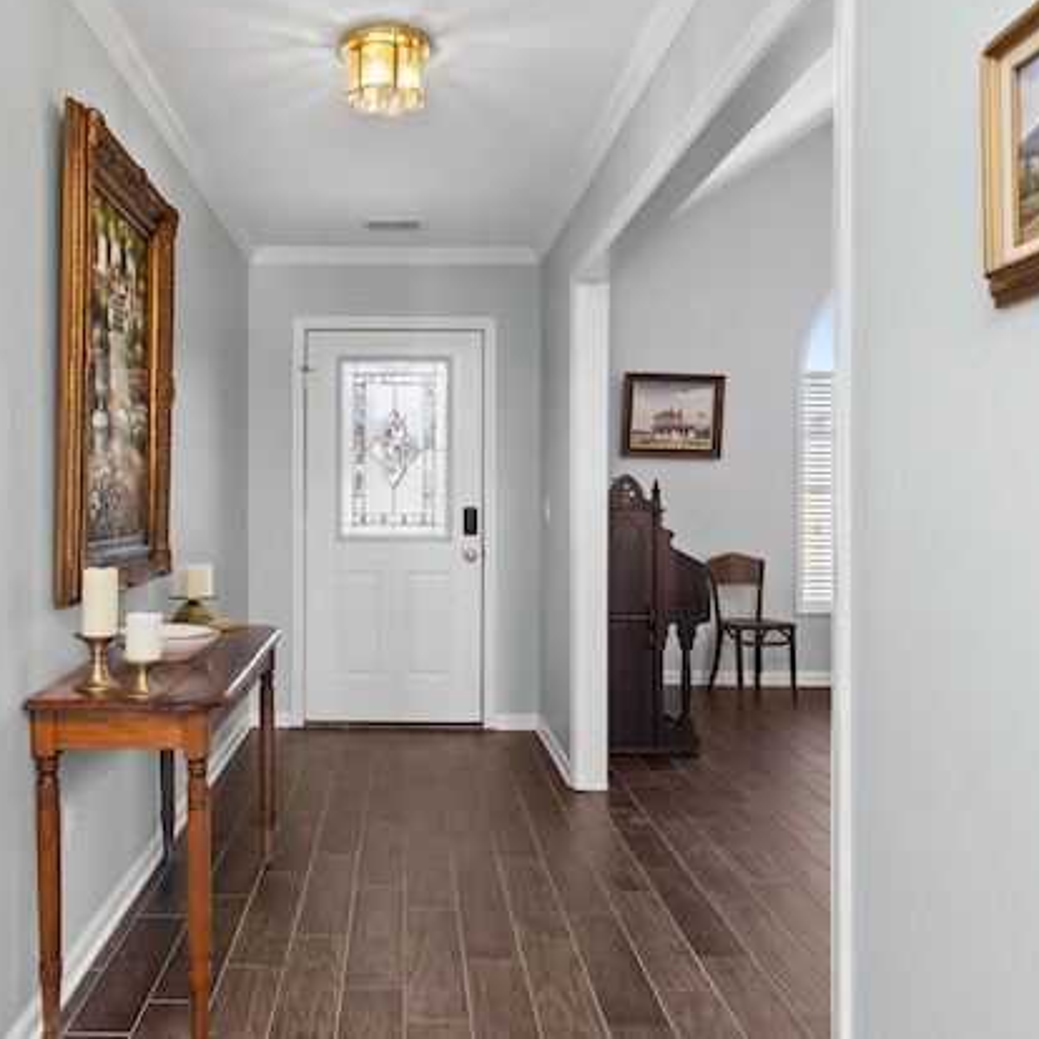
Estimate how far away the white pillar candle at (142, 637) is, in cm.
223.8
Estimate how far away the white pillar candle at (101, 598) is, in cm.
218.2
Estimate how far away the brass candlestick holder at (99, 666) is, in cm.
222.1
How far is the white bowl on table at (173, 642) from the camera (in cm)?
283.6
